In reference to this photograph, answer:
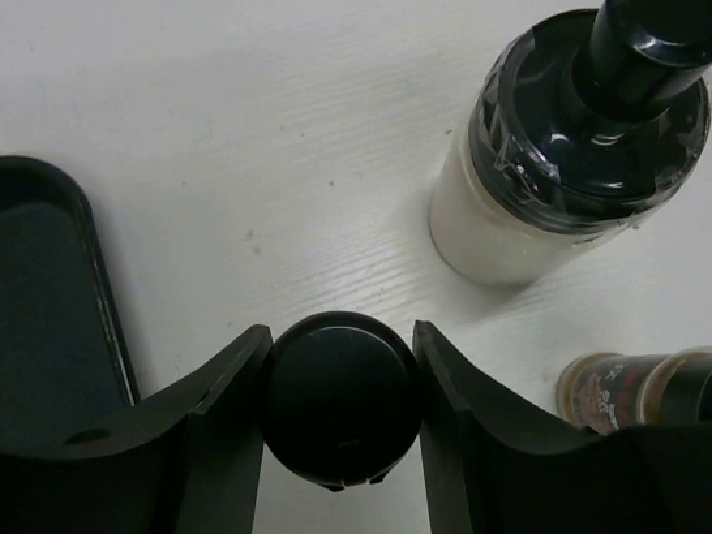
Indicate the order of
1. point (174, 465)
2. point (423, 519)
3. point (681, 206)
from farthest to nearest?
point (681, 206)
point (423, 519)
point (174, 465)

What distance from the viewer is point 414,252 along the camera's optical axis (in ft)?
0.77

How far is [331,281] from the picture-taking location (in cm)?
23.3

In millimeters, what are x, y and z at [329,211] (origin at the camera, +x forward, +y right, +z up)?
(239, -12, 26)

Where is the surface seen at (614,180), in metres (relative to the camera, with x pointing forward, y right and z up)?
(0.123, 0.063, 0.021)

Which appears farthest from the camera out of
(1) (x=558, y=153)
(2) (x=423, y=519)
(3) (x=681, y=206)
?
(3) (x=681, y=206)

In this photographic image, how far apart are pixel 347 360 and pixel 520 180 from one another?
64 mm

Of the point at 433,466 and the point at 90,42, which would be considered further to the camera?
the point at 90,42

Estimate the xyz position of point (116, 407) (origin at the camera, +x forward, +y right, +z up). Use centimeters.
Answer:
(22.4, -10.5, -6.1)

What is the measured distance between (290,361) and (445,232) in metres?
0.11

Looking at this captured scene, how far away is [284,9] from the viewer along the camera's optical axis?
25.9 centimetres

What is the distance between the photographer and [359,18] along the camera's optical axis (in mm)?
258

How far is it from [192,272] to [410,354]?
0.473 feet

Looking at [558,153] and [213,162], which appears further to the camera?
[213,162]

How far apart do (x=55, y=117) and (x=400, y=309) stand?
19.2 cm

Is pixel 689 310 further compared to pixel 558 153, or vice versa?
pixel 689 310

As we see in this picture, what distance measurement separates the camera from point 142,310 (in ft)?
0.76

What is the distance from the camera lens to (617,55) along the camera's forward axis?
0.327ft

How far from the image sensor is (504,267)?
196 mm

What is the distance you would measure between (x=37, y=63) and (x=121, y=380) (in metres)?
0.17

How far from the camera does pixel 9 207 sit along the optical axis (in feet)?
0.78

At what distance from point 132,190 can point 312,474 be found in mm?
181

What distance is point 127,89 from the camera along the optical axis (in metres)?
0.25
